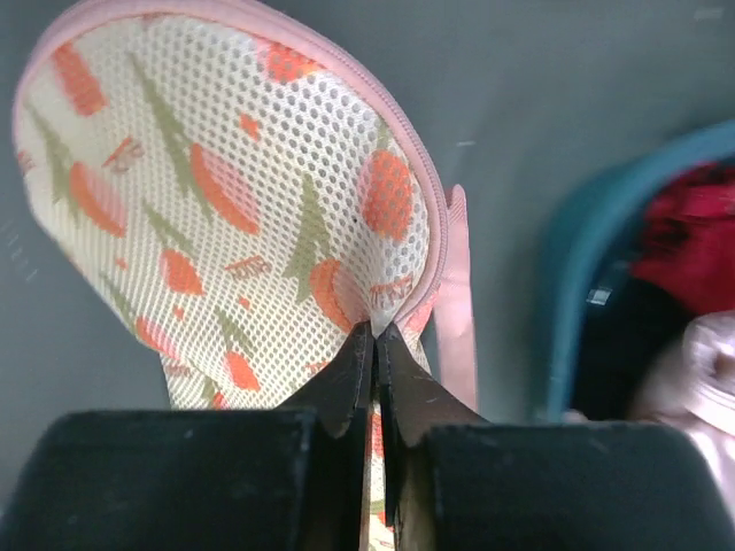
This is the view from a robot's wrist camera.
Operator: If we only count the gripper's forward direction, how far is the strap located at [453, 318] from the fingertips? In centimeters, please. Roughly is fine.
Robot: 8 cm
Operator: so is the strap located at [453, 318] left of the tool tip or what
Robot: no
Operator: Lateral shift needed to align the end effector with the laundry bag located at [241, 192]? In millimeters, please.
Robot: 51 mm to the left
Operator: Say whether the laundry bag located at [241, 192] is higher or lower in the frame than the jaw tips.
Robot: higher
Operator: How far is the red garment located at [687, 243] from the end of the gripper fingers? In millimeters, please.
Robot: 226 mm
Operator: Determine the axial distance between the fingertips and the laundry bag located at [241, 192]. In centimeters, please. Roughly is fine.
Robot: 5 cm
